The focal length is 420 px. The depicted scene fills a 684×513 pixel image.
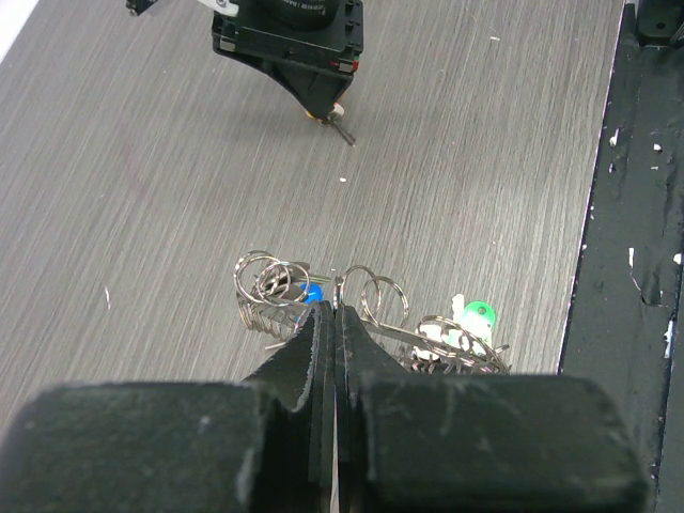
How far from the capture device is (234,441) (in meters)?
0.031

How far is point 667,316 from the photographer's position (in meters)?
0.268

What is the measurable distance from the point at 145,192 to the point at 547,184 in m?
0.360

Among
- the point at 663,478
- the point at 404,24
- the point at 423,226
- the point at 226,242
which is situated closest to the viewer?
the point at 663,478

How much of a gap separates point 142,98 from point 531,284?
0.430 metres

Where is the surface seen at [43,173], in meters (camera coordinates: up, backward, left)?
(0.093, -0.453, 0.327)

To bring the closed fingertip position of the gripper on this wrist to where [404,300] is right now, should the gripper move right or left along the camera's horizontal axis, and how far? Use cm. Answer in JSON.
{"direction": "right", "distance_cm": 4.9}

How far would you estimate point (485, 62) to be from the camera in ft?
1.187

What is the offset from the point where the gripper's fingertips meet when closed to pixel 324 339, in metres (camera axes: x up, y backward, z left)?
(-0.002, 0.043, 0.001)

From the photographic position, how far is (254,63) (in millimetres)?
296

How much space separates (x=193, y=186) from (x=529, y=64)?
1.039 ft

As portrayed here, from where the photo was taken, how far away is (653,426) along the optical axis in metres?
0.252

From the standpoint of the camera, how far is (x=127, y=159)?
429 mm

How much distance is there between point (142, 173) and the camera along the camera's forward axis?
41.8cm

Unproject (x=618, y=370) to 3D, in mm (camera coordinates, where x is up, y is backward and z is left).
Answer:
(-71, -266, -176)

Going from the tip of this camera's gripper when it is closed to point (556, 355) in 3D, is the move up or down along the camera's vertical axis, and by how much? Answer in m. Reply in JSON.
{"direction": "down", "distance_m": 0.046}

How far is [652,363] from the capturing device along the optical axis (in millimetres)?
262

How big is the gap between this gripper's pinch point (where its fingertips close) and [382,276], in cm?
17.2

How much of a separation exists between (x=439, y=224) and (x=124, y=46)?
43.1 cm

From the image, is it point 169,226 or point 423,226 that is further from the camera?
point 169,226

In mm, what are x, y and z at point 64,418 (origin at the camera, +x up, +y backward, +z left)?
(-12, -32, 22)

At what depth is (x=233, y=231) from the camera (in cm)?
37.0

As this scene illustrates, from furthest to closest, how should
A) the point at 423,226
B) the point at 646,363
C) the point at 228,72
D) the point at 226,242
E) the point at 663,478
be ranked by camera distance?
the point at 228,72 > the point at 226,242 > the point at 423,226 > the point at 646,363 > the point at 663,478

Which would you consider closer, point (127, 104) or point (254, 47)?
point (254, 47)

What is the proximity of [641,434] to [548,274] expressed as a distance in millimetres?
111

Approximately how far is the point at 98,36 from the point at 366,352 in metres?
0.587

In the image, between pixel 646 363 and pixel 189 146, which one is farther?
pixel 189 146
